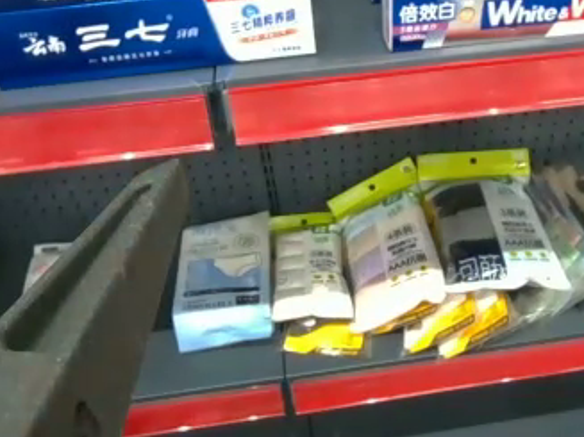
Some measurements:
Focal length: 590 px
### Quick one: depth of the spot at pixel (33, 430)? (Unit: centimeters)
It's roughly 7.2 centimeters from the lens.

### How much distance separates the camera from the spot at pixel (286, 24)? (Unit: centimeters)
40.4 centimeters or so.

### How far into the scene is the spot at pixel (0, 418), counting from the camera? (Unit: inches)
It's 2.9 inches away.

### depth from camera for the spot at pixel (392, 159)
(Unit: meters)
Estimated at 0.860 meters.

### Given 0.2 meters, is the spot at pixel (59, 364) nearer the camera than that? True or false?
True.

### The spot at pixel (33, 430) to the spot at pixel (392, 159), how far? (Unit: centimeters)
I get 81.6 centimeters.

